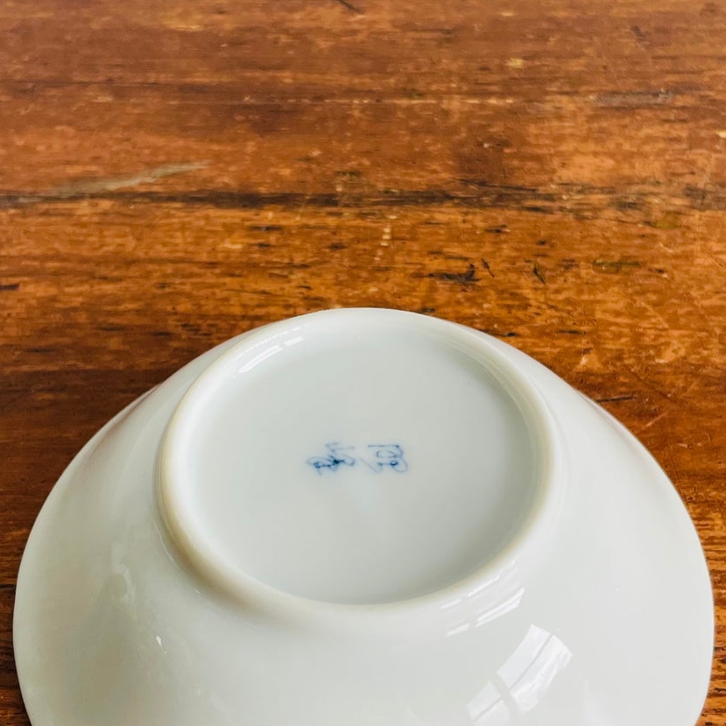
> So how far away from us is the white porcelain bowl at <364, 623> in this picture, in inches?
That's 10.6 inches.
